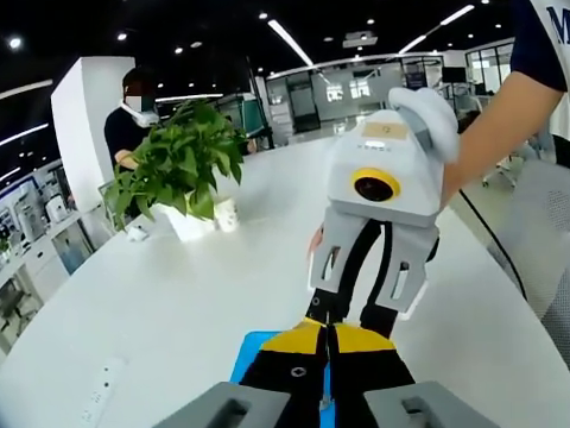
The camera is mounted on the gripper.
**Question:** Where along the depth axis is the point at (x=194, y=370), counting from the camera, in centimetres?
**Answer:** Roughly 26.5 centimetres from the viewpoint.

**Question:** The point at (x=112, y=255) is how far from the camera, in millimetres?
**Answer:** Roughly 717 millimetres from the viewpoint.

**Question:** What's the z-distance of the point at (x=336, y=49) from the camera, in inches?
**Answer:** I'd estimate 175.7 inches.

